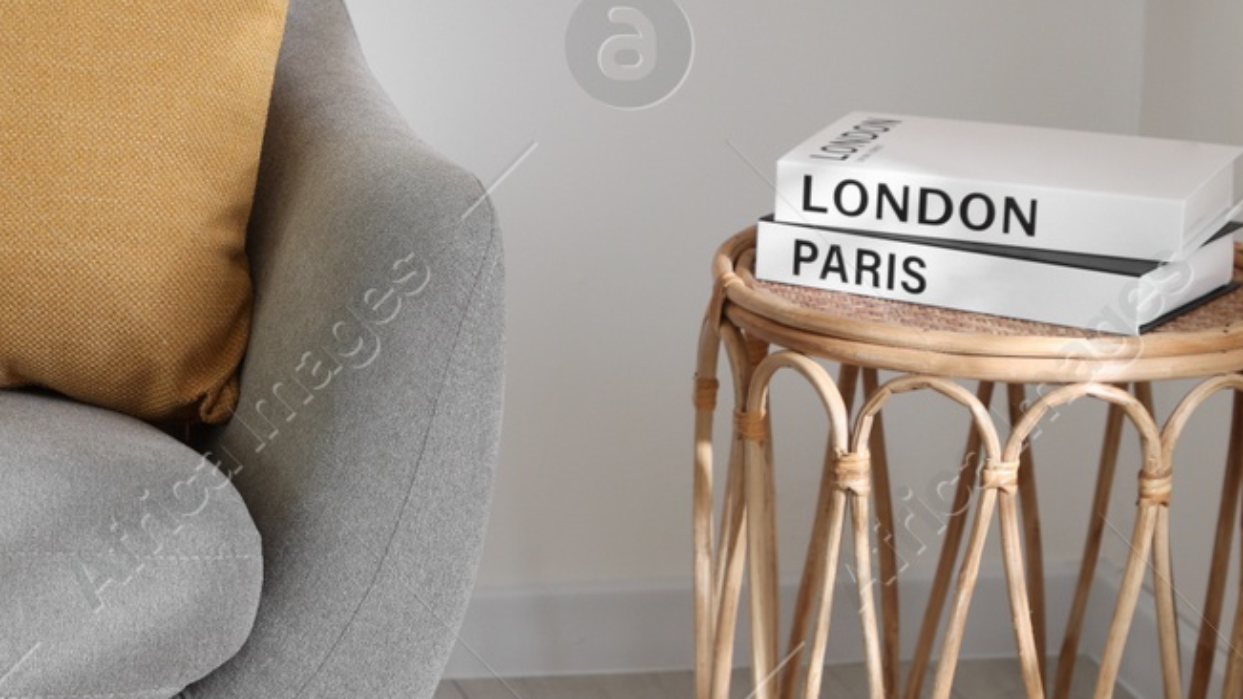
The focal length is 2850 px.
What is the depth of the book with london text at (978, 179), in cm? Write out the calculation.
Edges: (776, 164), (1231, 208)
True span ≈ 31.8 cm
Apparent span = √((1231 − 776)² + (208 − 164)²) = 457 px
Depth = focal length × true span / apparent span = 2850 × 31.8 / 457 = 198.3 cm
